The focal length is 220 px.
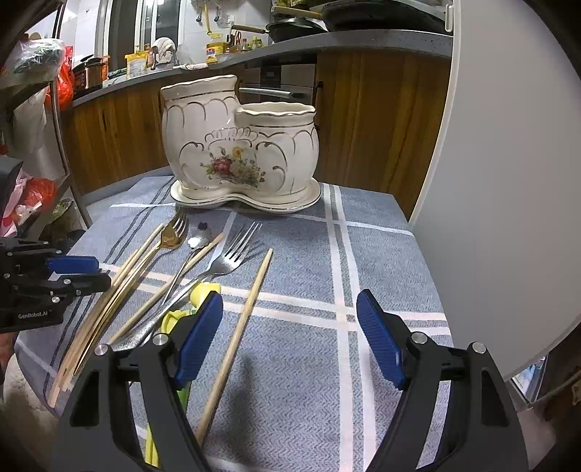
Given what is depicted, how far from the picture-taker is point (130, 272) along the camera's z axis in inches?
7.08

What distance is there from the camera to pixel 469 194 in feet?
0.621

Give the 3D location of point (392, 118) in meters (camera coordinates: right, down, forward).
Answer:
(0.207, -0.237, 0.363)

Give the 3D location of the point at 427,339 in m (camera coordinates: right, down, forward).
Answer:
(0.055, 0.040, 0.069)

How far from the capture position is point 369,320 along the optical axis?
9.6 centimetres

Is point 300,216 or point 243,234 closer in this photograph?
point 243,234

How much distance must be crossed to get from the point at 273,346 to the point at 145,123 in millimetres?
1566

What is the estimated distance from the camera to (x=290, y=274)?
19.2 cm

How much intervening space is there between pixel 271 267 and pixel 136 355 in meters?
0.144

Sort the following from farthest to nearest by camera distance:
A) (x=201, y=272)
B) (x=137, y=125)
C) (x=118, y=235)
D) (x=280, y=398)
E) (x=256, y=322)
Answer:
(x=137, y=125) > (x=118, y=235) > (x=201, y=272) > (x=256, y=322) > (x=280, y=398)

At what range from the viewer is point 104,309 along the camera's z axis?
0.460ft

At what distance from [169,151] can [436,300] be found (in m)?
0.304

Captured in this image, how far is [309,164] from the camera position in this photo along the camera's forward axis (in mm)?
215

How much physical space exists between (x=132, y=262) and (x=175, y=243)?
0.051m

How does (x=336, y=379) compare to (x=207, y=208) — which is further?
(x=207, y=208)

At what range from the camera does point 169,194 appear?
0.939ft

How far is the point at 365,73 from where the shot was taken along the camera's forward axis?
1.197 feet

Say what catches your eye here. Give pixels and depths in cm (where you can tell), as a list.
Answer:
- gold fork (172, 232): 20.9 cm
- silver fork (232, 254): 20.8 cm
- grey checked cloth (381, 261): 20.7 cm
- cream ceramic two-pot utensil holder (239, 145): 19.5 cm
- white panel (508, 181)
